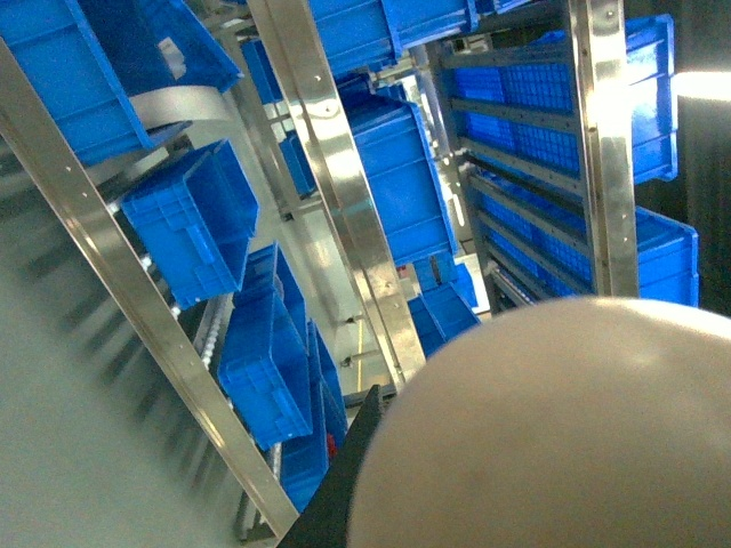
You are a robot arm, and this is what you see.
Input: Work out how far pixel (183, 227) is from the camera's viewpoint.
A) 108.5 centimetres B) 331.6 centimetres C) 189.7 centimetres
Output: A) 108.5 centimetres
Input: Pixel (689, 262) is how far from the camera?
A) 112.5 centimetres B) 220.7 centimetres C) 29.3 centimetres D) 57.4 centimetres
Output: A) 112.5 centimetres
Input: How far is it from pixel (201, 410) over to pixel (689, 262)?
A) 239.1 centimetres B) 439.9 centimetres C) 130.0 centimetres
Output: C) 130.0 centimetres
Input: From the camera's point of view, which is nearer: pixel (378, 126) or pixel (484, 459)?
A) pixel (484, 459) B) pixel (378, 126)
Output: A) pixel (484, 459)
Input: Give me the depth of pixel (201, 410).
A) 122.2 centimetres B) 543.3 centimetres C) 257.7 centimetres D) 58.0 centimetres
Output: A) 122.2 centimetres
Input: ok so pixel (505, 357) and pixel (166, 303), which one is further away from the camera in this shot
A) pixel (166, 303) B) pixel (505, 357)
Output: A) pixel (166, 303)
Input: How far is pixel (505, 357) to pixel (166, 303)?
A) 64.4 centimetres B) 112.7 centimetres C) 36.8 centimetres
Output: B) 112.7 centimetres
